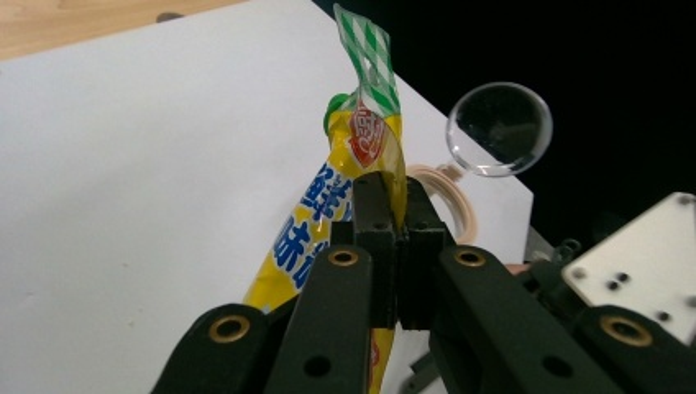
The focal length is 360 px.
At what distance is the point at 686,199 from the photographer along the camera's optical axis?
7.28 inches

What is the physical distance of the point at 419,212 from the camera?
88 millimetres

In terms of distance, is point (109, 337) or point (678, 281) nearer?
point (678, 281)

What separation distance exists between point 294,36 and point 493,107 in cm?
31.2

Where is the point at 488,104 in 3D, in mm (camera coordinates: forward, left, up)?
(287, -113, 75)

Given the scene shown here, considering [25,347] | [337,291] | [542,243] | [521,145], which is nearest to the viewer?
[337,291]

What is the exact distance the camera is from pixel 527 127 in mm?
283

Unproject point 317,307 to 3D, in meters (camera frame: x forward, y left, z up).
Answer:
(0.060, 0.005, -0.019)

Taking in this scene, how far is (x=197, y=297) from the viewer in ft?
0.824

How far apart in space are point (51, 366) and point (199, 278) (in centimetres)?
9.1

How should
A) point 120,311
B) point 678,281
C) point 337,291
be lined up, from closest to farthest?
point 337,291 < point 678,281 < point 120,311

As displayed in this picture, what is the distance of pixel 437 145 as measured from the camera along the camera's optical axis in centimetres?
51.5

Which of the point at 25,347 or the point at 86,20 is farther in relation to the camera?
the point at 86,20

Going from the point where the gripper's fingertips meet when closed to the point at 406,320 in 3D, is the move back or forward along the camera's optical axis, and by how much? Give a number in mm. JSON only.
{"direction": "back", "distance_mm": 25}

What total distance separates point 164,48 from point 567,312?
0.409m

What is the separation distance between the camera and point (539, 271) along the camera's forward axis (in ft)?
0.694

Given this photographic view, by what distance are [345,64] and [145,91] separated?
276 millimetres

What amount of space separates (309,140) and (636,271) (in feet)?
0.993

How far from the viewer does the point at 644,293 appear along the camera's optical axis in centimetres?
16.4

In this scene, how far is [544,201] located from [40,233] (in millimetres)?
1435

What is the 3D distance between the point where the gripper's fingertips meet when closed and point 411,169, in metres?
0.186

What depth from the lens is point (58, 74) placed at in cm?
28.9

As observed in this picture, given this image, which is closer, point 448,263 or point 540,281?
point 448,263

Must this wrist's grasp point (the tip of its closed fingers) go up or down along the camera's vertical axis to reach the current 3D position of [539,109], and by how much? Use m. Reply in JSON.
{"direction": "up", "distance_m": 0.070}

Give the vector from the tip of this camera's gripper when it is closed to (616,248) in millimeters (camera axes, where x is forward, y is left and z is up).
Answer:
(65, -124, -24)

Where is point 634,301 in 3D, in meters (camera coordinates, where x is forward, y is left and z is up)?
(0.163, -0.132, -0.048)

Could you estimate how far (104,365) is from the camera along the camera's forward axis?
0.206 m
